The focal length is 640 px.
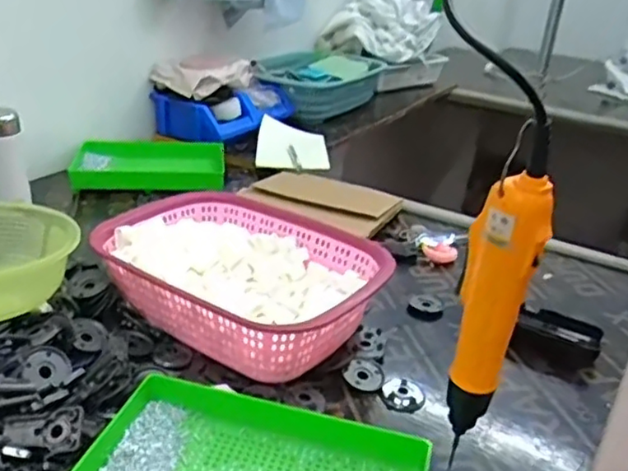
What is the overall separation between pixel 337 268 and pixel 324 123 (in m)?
0.726

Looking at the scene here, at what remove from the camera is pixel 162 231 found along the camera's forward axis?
739 millimetres

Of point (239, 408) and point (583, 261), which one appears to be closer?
point (239, 408)

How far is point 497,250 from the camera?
1.298 ft

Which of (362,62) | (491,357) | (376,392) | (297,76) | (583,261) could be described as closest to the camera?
(491,357)

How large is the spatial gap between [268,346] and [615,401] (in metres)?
0.334

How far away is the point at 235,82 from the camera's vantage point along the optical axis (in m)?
1.221

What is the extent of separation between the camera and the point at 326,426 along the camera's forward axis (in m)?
0.527

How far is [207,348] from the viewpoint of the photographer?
629mm

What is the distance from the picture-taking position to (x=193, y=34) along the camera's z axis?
1322mm

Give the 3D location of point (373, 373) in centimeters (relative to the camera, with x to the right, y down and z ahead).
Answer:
(5.8, 13.7, 64.1)

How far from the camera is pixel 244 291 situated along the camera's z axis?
715mm

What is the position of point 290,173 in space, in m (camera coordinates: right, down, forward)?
(-0.039, -0.105, 1.082)

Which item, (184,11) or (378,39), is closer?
(184,11)

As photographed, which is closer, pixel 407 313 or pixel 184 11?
pixel 407 313

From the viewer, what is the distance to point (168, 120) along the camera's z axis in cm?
120.1

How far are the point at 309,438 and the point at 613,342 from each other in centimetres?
38.1

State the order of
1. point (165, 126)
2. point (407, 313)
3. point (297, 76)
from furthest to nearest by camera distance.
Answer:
point (297, 76)
point (165, 126)
point (407, 313)

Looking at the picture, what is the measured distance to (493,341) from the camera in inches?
17.06

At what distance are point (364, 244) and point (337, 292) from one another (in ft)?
0.200

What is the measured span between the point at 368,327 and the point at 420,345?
5.9 cm

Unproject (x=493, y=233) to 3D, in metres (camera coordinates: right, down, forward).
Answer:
(0.110, -0.001, 0.402)

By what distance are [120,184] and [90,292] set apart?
1.307ft
